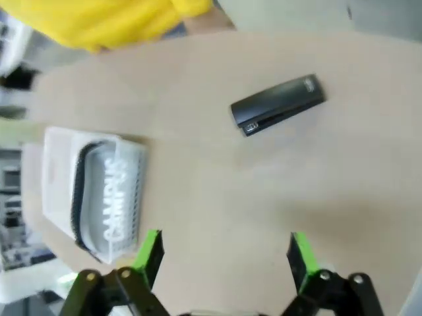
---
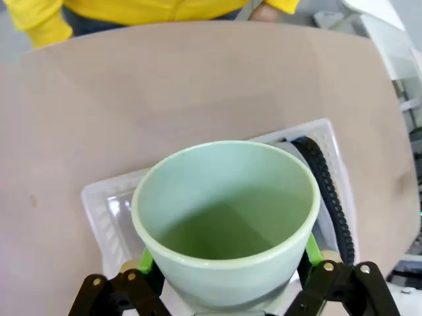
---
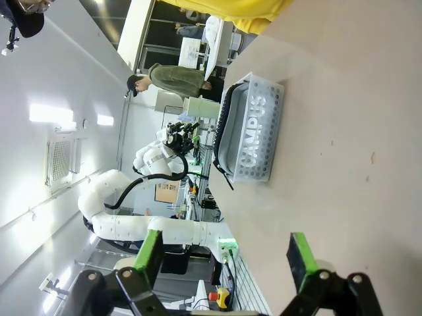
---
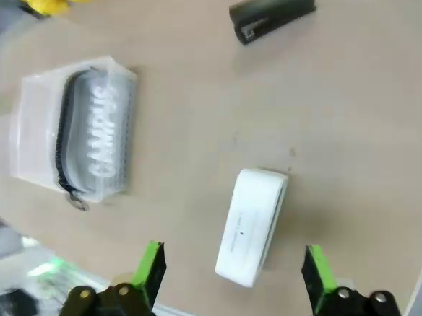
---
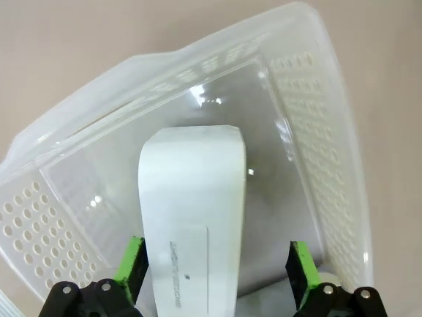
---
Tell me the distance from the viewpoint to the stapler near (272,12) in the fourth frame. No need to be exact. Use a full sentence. The stapler near (272,12) in the fourth frame is at a depth of 11 inches.
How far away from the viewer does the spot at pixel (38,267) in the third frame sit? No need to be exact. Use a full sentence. Relative to the camera, the spot at pixel (38,267) in the third frame sits at a depth of 108 inches.
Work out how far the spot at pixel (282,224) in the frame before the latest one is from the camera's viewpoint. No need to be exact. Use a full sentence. Along the camera's viewing axis, the spot at pixel (282,224) in the frame before the latest one is 13 inches out.
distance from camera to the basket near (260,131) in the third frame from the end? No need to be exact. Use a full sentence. Looking through the camera, the basket near (260,131) in the third frame from the end is about 18 inches away.
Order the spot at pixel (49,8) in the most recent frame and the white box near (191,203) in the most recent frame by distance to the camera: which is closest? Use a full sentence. Out of the spot at pixel (49,8) in the most recent frame and the white box near (191,203) in the most recent frame, closest to the camera is the white box near (191,203) in the most recent frame.
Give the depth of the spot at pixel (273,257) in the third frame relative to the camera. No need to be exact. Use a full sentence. The spot at pixel (273,257) in the third frame is at a depth of 17 inches.
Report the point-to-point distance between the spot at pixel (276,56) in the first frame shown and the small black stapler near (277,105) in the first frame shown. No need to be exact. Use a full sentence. A straight line from the spot at pixel (276,56) in the first frame shown to the small black stapler near (277,105) in the first frame shown would be 4 inches long.
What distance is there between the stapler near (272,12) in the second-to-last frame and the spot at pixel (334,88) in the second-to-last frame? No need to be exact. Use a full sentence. The stapler near (272,12) in the second-to-last frame and the spot at pixel (334,88) in the second-to-last frame sit about 5 inches from each other.
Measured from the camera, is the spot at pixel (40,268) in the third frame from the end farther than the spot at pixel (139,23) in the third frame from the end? Nope
